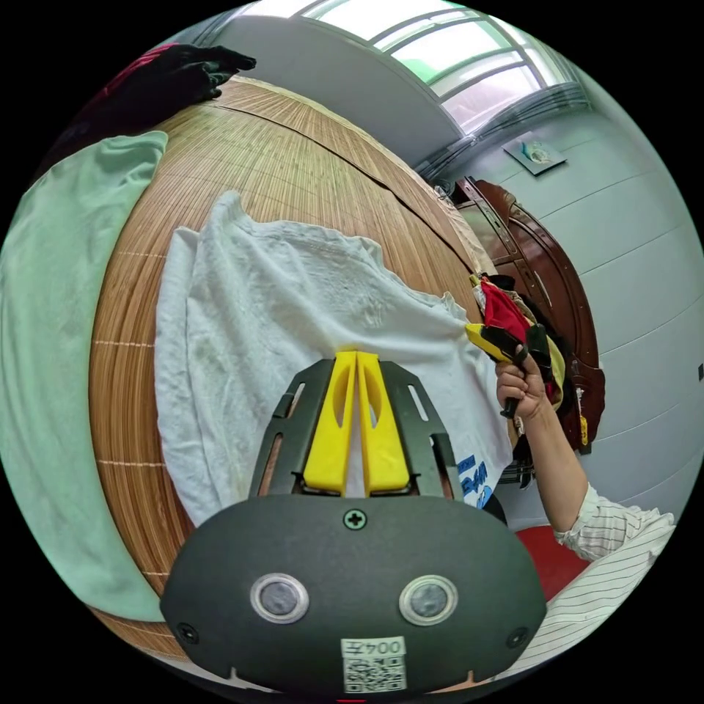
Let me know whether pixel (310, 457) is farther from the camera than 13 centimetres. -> no
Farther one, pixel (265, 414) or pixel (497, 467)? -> pixel (497, 467)
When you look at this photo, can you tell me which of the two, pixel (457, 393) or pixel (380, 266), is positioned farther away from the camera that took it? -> pixel (457, 393)
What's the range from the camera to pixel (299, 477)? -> 6.2 centimetres
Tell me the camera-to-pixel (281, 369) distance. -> 14.4 centimetres
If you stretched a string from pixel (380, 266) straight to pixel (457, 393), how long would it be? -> 25.0 centimetres
